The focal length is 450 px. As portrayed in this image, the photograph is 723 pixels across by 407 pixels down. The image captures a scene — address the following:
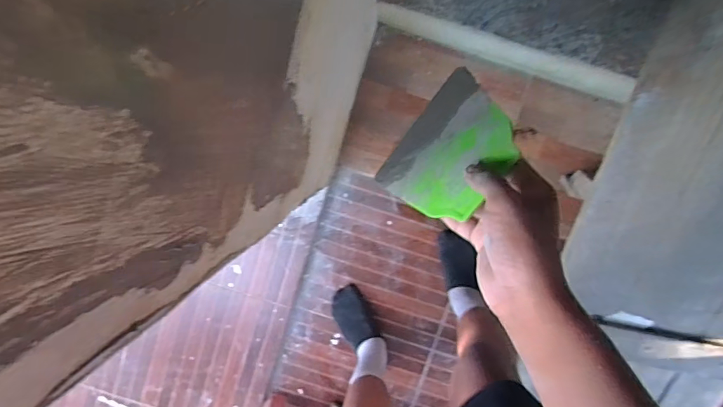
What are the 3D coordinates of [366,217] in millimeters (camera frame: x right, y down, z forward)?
(11, 36, 1174)

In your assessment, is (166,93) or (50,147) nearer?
(50,147)

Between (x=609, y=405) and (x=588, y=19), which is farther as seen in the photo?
(x=588, y=19)

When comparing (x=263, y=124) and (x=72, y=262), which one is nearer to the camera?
(x=72, y=262)

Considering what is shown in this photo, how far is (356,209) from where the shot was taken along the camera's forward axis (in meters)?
1.167

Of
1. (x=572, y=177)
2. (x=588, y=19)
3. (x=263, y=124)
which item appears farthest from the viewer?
(x=572, y=177)

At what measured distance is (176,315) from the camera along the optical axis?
1.183 metres

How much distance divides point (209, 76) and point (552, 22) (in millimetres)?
843

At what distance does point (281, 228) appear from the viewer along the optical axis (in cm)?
113.8

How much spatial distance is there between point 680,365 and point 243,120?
139.3 centimetres

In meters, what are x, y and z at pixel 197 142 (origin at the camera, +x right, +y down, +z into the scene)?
(-0.088, -0.033, 0.237)

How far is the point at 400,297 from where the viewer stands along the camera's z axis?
1213 mm

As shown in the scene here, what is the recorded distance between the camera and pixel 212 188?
0.927ft

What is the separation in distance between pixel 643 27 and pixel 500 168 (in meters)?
0.712

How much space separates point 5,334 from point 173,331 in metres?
1.162

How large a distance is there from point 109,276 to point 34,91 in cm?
9.5

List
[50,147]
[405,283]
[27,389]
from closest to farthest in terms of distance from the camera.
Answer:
1. [50,147]
2. [27,389]
3. [405,283]

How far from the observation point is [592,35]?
2.942 feet

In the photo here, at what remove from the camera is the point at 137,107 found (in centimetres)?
16.4

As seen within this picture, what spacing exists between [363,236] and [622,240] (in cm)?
61.3

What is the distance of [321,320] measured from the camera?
1.209 m

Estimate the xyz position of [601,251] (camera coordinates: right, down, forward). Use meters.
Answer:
(0.594, 0.119, 1.117)

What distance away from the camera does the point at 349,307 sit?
1.173 m
